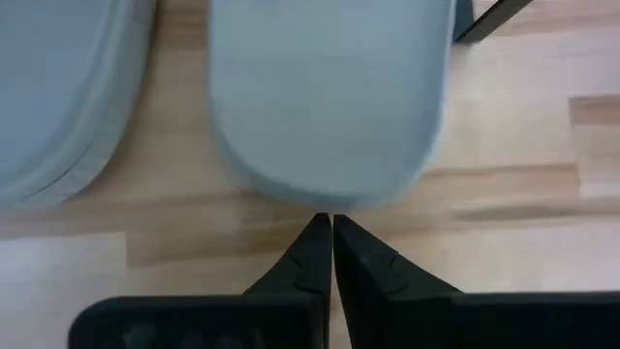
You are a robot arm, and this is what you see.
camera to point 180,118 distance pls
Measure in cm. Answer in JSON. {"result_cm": 11.9}
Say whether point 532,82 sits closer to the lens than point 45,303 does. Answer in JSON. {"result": false}
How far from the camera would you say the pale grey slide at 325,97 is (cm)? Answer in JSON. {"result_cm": 10.1}
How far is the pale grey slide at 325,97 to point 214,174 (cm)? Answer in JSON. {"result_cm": 5.1}
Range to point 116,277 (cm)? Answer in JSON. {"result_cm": 11.3}
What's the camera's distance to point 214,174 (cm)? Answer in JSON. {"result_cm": 11.9}
